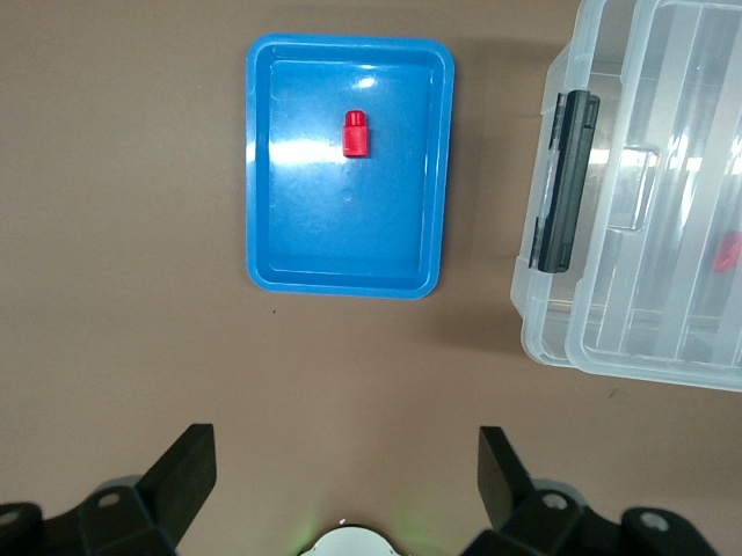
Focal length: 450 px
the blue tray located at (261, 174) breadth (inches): 10.4
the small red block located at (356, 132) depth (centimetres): 57.4
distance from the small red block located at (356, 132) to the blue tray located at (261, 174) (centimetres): 14.0
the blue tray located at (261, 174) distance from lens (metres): 0.603
